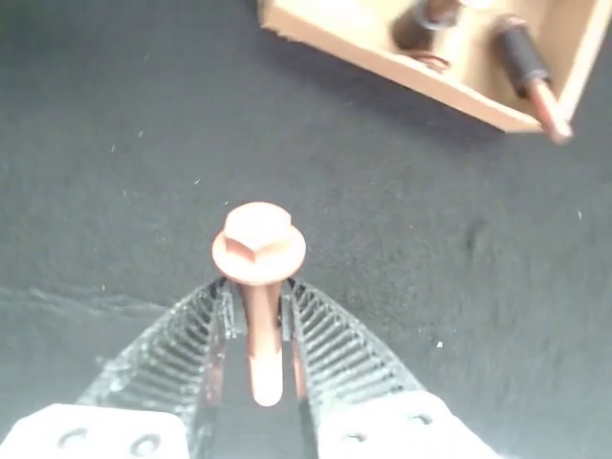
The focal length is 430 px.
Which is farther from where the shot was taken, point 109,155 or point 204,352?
point 109,155

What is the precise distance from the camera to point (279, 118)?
0.24 meters

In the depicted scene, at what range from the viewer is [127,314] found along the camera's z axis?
23.8 centimetres

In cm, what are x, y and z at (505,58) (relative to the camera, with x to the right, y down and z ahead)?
(11.5, -9.9, 24.7)

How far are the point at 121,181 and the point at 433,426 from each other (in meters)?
0.21

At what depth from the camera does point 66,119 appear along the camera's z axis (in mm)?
236

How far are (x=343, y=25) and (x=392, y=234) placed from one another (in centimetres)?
12.3

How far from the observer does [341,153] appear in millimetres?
247

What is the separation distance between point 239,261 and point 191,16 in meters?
0.19

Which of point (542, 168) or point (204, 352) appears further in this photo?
point (542, 168)

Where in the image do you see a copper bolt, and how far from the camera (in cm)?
[259,263], 10.7 cm

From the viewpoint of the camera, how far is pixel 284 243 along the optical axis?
0.11 metres

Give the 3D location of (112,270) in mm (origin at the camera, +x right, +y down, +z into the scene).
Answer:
(-105, 20, 237)

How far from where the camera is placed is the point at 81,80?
0.24m

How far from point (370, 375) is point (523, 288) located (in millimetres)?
201

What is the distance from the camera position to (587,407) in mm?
256

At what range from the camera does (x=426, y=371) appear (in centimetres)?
24.9

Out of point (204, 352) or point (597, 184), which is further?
point (597, 184)
